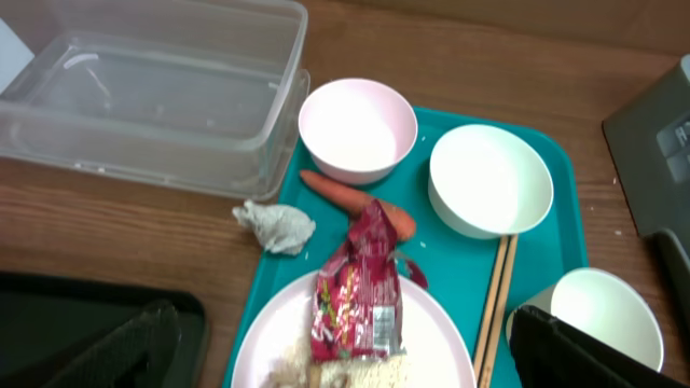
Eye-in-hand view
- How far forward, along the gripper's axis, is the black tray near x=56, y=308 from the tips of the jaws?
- About 14.6 cm.
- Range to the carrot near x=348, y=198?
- About 33.9 cm.
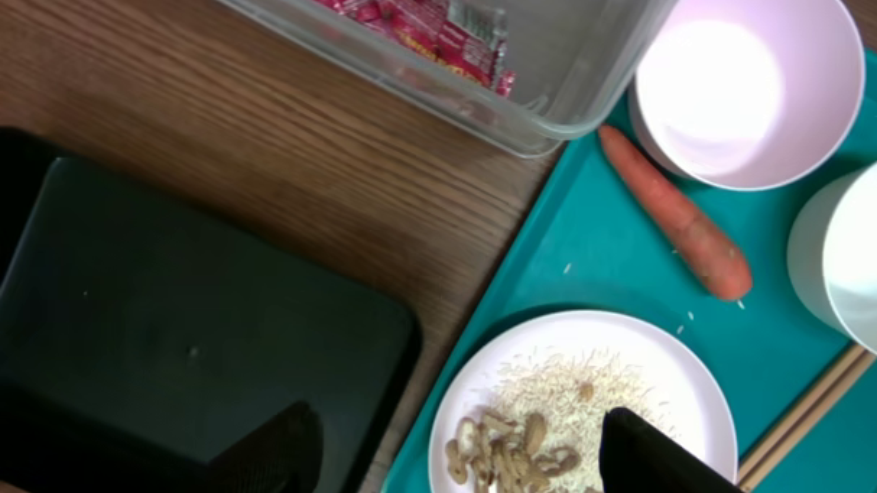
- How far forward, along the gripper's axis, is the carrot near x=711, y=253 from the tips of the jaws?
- About 17.2 cm.
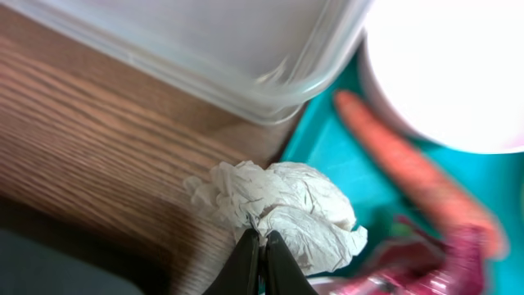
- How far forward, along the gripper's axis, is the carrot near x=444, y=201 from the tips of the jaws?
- About 5.0 cm.
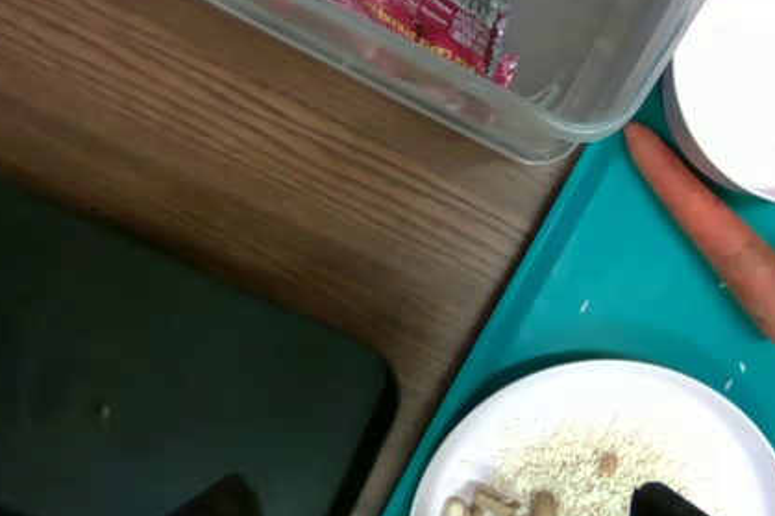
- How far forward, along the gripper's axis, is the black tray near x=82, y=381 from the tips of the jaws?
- About 17.2 cm.
